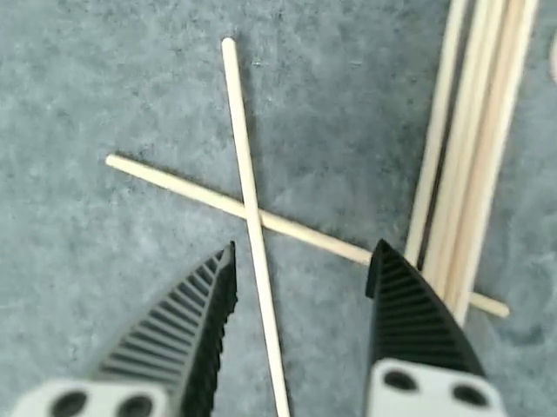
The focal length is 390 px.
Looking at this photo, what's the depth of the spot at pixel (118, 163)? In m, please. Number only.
0.174
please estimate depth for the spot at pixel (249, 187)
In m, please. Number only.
0.175
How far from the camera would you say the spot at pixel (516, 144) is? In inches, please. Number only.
6.9
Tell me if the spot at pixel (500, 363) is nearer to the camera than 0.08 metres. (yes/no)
no
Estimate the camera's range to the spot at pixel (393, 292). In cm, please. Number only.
10.5
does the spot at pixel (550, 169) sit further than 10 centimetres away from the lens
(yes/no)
yes
